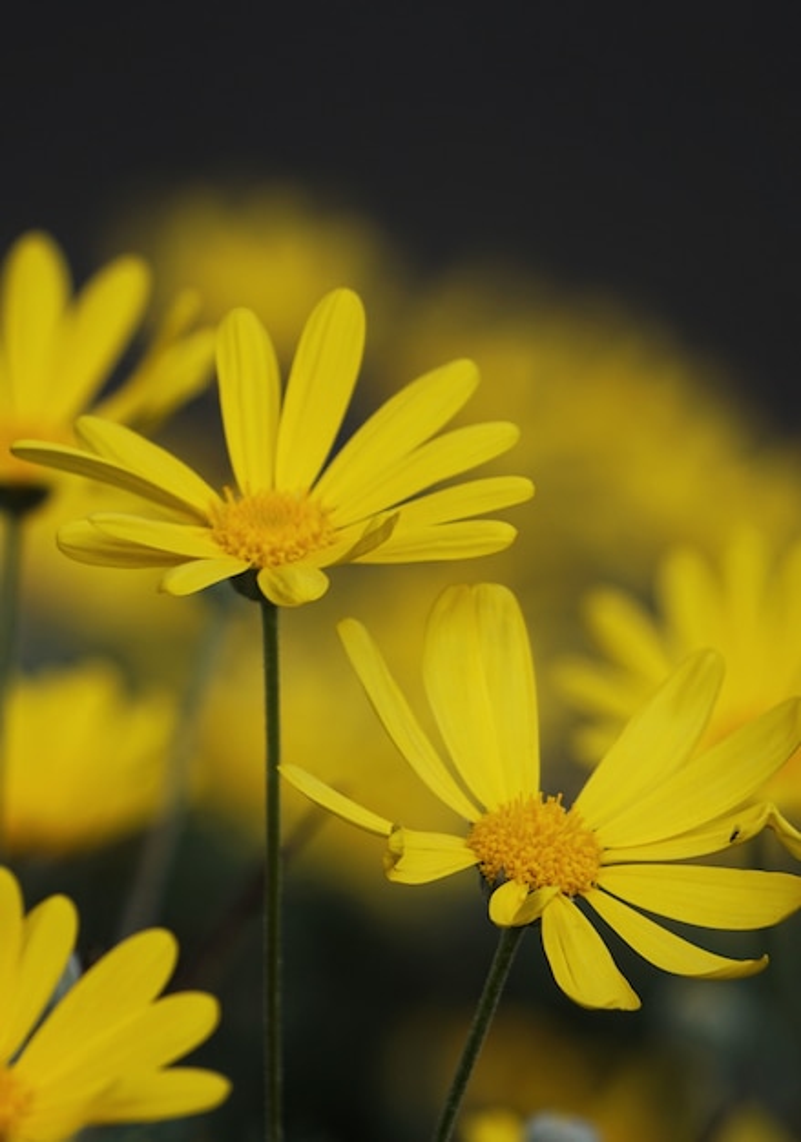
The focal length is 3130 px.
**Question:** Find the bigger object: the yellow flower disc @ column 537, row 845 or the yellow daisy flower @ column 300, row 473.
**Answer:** The yellow daisy flower

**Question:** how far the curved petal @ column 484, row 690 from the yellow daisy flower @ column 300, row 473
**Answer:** 34 millimetres

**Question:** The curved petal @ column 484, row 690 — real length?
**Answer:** 22 millimetres

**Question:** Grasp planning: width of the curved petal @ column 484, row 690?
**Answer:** 11 millimetres

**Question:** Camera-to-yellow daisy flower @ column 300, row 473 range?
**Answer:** 338 millimetres

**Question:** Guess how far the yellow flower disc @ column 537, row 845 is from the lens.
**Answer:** 305 millimetres

